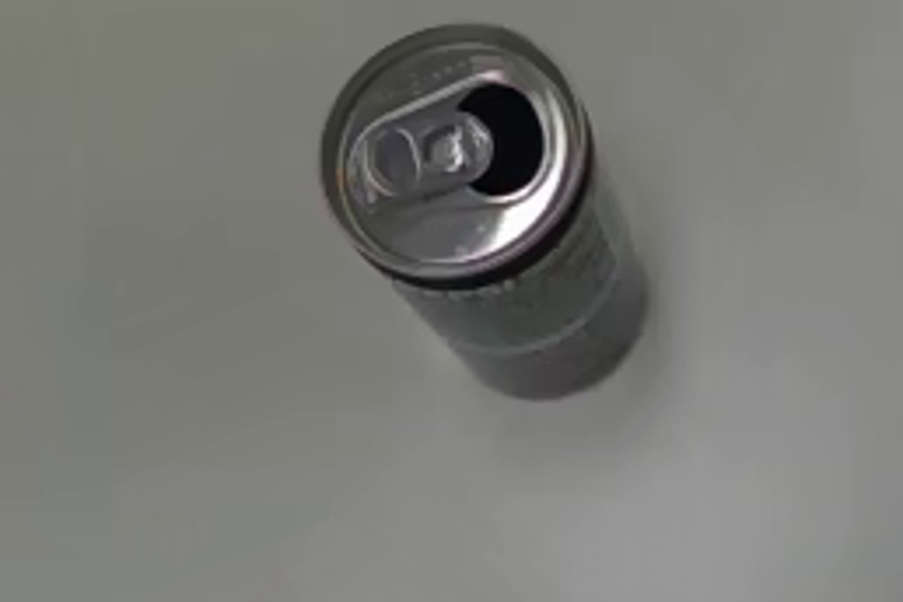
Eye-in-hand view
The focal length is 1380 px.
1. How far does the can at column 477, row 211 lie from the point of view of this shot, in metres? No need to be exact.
0.26 metres or so.
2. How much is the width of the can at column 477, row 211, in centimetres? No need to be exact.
Around 5 centimetres across.
